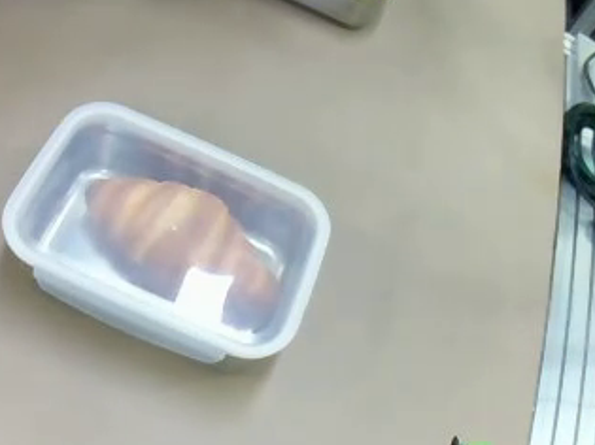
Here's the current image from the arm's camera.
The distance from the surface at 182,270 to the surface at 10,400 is 5 inches.
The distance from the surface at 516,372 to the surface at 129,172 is 13 inches.
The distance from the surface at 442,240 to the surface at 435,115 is 6 inches.
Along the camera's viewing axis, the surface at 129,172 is 19 inches out.
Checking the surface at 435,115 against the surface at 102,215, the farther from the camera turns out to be the surface at 435,115.
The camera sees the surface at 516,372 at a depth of 20 inches.
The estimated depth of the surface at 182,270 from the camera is 17 inches.
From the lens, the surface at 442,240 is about 22 inches away.
